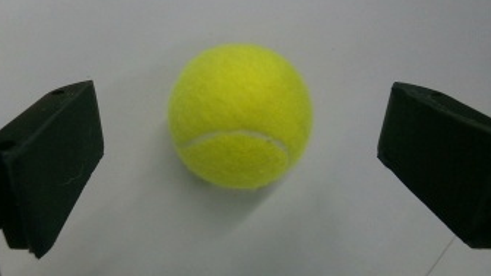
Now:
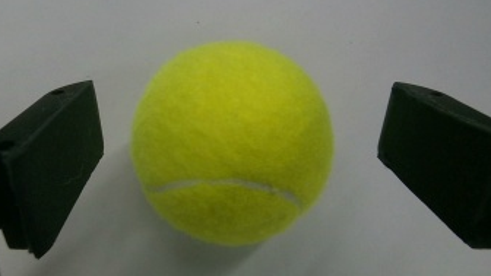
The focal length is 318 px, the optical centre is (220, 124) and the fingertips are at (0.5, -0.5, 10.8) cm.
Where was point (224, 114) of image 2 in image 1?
[235, 87]
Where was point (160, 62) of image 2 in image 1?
[181, 64]
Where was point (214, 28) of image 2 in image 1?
[222, 38]
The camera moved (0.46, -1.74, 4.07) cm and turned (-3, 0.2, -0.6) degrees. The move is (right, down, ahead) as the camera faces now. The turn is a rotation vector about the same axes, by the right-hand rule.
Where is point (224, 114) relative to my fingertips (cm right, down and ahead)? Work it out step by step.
In image 1: (235, 87)
Lens distortion: small
Corrected for the turn = (235, 87) rotated by (3, -0.2, 0.6) degrees = (234, 70)
Shift in y = 70 - 114 = -44 px
Pixels from centre = 70 - 124 = -54 px
Depth = (focal length * move down - pixels from centre * move ahead) / shift = (318 * (-1.74) - (-54) * 4.07) / (-44) = (-553.32 - (-219.78)) / (-44) = -333.54 / (-44) = 7.6 cm
Right of the camera = (x - centre x) * depth / focal length = (224 - 220) * 7.6 / 318 = 0.1 cm
Down from the camera = (y - centre y) * depth / focal length = (114 - 124) * 7.6 / 318 = -0.2 cm
Offset = (right, down, depth) - fingertips = (0.1, -0.2, 7.6) - (0.5, -0.5, 10.8) = (-0.4, 0.3, -3.2) cm
Between the fingers? maybe
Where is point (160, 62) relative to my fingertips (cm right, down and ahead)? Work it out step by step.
In image 1: (181, 64)
Lens distortion: small
Corrected for the turn = (181, 64) rotated by (3, -0.2, 0.6) degrees = (180, 46)
Shift in x = 180 - 160 = 20 px
Pixels from centre = 180 - 220 = -40 px
Depth = (focal length * move right - pixels from centre * move ahead) / shift = (318 * 0.46 - (-40) * 4.07) / 20 = (146.28 - (-162.8)) / 20 = 309.08 / 20 = 15.5 cm
Right of the camera = (x - centre x) * depth / focal length = (160 - 220) * 15.5 / 318 = -2.9 cm
Down from the camera = (y - centre y) * depth / focal length = (62 - 124) * 15.5 / 318 = -3.0 cm
Offset = (right, down, depth) - fingertips = (-2.9, -3.0, 15.5) - (0.5, -0.5, 10.8) = (-3.4, -2.5, 4.7) cm
Between the fingers? no
